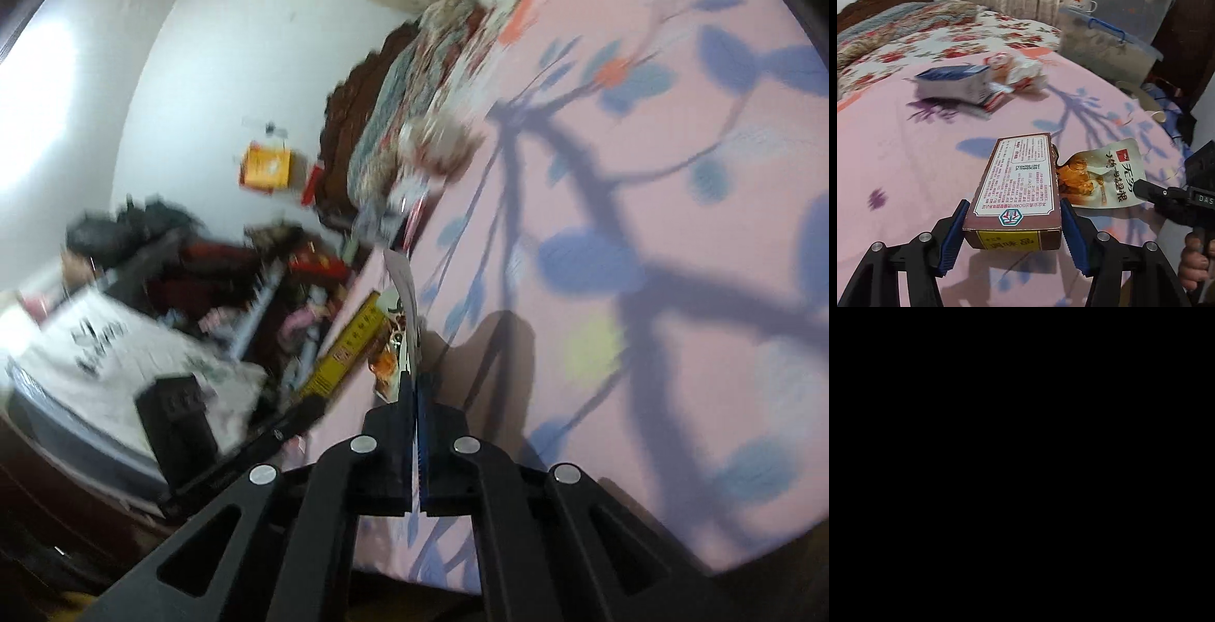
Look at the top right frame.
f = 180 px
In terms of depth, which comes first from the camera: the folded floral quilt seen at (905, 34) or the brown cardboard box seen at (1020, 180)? the brown cardboard box
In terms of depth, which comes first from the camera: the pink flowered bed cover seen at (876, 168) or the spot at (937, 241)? the spot at (937, 241)
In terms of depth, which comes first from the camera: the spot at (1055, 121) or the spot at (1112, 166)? the spot at (1112, 166)
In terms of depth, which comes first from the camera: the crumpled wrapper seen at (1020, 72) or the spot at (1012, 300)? the spot at (1012, 300)
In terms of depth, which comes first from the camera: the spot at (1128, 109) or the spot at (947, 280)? the spot at (947, 280)
